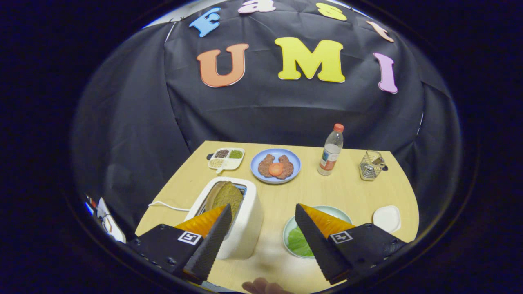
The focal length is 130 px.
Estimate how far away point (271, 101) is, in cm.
67.7
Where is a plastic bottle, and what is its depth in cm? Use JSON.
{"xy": [335, 139], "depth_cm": 38.7}
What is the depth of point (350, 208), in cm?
33.0
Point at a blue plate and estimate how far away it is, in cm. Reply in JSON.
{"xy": [276, 152], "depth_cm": 60.9}
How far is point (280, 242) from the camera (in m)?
0.271
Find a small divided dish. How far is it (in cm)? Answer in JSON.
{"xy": [222, 162], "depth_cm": 56.1}
